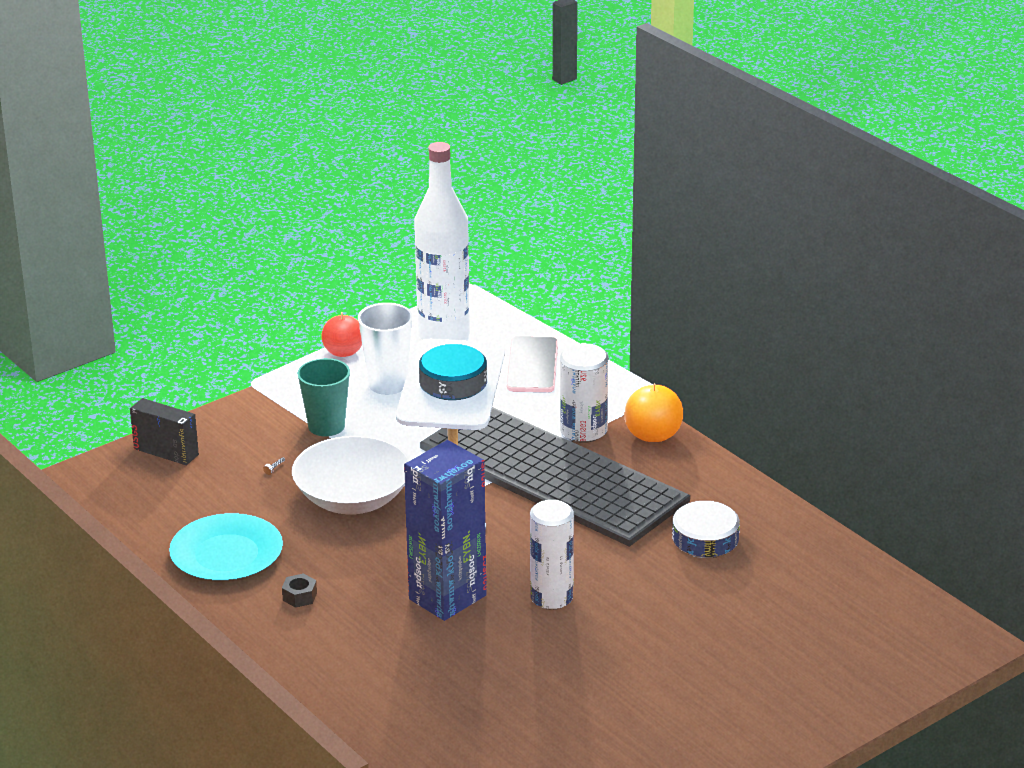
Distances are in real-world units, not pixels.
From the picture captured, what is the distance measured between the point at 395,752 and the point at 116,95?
12.126 feet

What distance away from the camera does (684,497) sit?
3315mm

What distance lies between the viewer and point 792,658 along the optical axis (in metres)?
3.05

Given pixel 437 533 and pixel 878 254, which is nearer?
pixel 437 533

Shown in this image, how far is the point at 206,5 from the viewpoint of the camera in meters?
6.78

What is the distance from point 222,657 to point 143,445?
38.06 inches

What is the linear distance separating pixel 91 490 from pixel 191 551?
0.688 feet

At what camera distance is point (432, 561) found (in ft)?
10.12

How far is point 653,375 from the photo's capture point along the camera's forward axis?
4.04 metres

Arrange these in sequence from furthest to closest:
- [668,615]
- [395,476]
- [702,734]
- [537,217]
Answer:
[537,217], [395,476], [668,615], [702,734]

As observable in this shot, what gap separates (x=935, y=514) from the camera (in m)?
3.60

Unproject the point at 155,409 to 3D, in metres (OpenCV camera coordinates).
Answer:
(-0.478, 0.034, 3.406)

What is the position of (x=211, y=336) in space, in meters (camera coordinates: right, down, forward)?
(-0.632, -0.100, 5.341)

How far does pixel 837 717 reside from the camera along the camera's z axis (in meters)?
2.96

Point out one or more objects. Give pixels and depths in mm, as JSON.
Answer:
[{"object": "phone", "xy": [532, 364], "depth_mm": 3606}]

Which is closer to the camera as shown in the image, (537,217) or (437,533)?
(437,533)

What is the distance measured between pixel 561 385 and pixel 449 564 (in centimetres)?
42.7

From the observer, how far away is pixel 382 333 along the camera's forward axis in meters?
3.49
